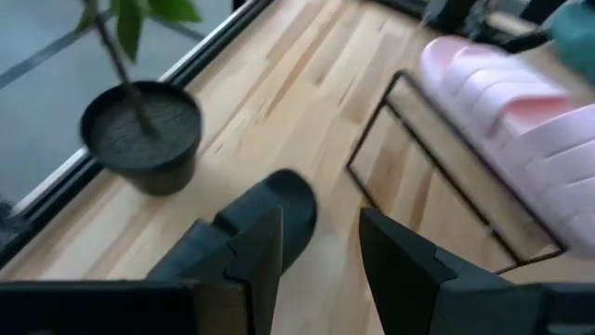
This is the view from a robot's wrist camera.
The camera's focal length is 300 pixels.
Figure out whether the spot at pixel (213, 137) or the spot at pixel (488, 51) is nearer the camera.
the spot at pixel (488, 51)
What's the z-distance of the spot at pixel (165, 132) from the camera?
approx. 336mm
I need the actual distance from the spot at pixel (359, 278) to the spot at pixel (431, 118), not the on-screen one.
approx. 209mm
Could you figure out which of the spot at pixel (431, 118) and the spot at pixel (219, 92) is farther away?
the spot at pixel (219, 92)
